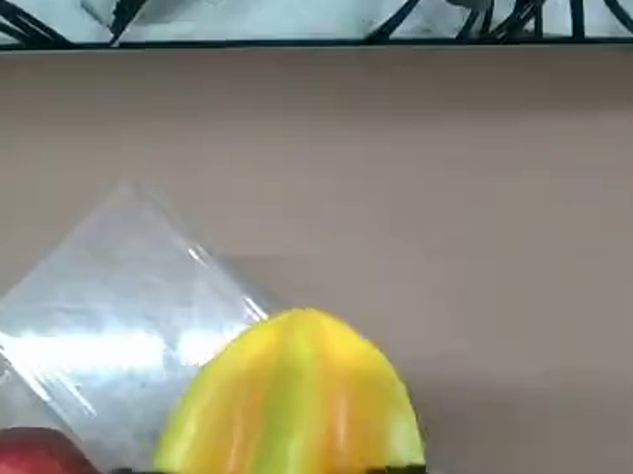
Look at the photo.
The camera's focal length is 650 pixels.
Find the depth of the spot at (578, 276).
A: 0.368 m
B: 0.586 m
=> A
What's the straight distance from the spot at (578, 276) over to the spot at (520, 386)?
A: 0.107 m
B: 0.159 m
C: 0.072 m
D: 0.048 m
=> C
Please report the distance between the lens and the spot at (520, 386).
A: 0.355 m
B: 0.544 m
C: 0.834 m
=> A
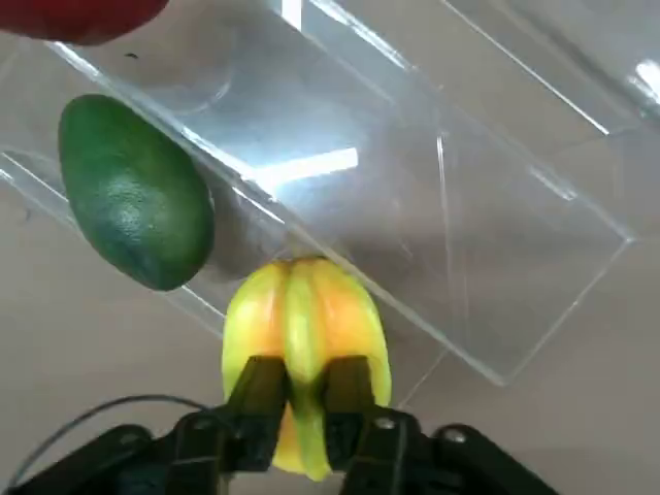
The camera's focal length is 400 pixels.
Find the depth of the spot at (470, 290).
A: 0.168 m
B: 0.249 m
C: 0.114 m
=> B
What's the straight distance from the spot at (26, 254) over to the spot at (187, 394)?
A: 0.019 m
B: 0.036 m
C: 0.136 m
D: 0.070 m
=> C
Please report the distance between the lens and the spot at (26, 254).
A: 0.469 m
B: 0.251 m
C: 0.135 m
=> B
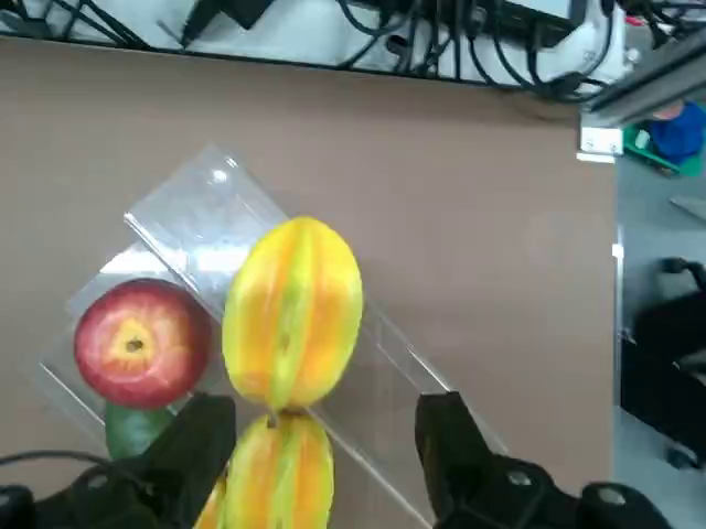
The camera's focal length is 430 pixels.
Find the depth of the spot at (648, 33).
A: 0.346 m
B: 0.239 m
C: 0.502 m
=> C
What's the straight distance from the spot at (446, 364) over to the spot at (648, 33)?
A: 1.713 m
B: 0.459 m
C: 0.712 m
D: 1.105 m
=> B
Please report the distance between the lens and the spot at (260, 265).
A: 0.219 m
B: 0.335 m
C: 0.142 m
D: 0.093 m
=> A
